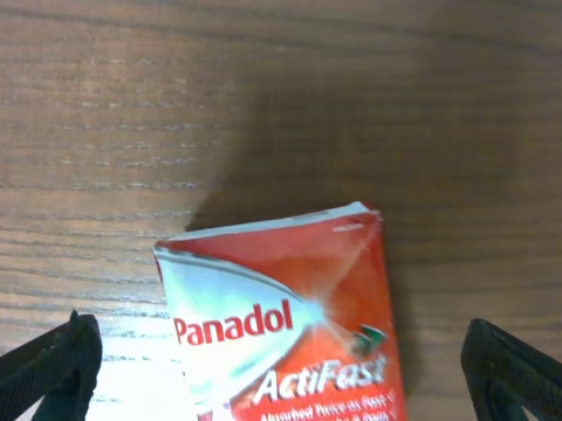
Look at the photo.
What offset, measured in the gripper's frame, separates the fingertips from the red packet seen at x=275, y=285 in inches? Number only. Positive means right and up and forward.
(-0.1, 0.2, 0.8)
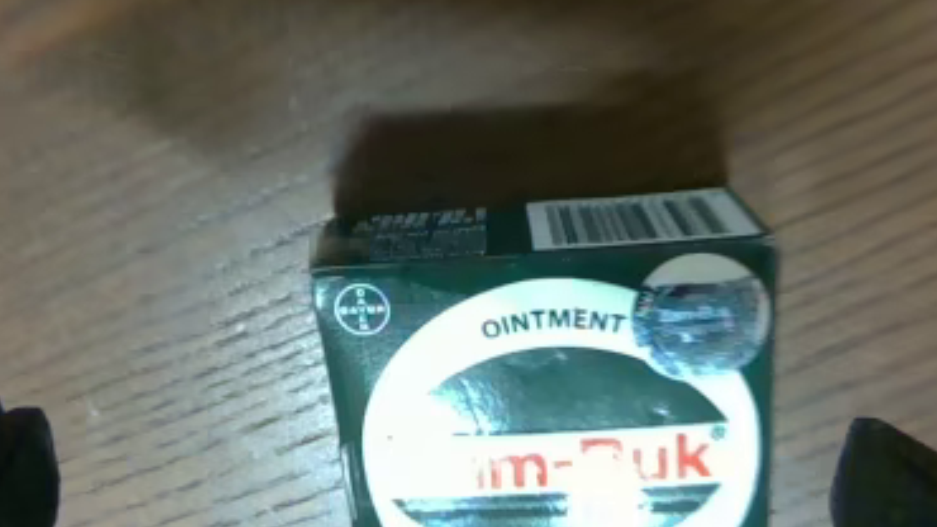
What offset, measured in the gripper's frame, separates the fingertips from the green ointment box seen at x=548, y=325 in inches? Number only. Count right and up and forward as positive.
(0.5, 0.3, 0.8)
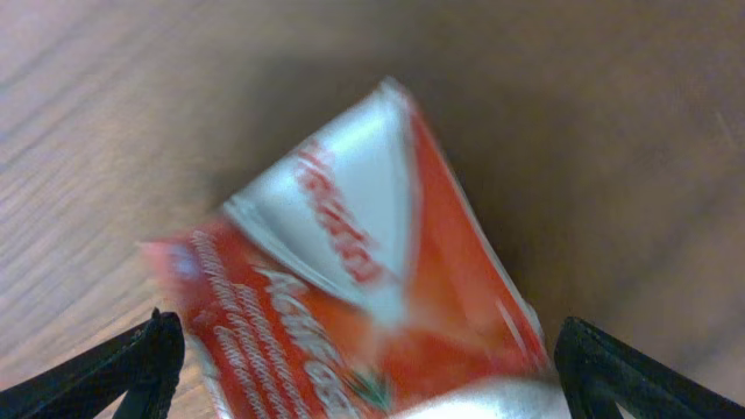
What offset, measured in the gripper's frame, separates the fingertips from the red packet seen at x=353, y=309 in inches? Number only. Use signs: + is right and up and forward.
(-0.1, 0.6, -0.1)
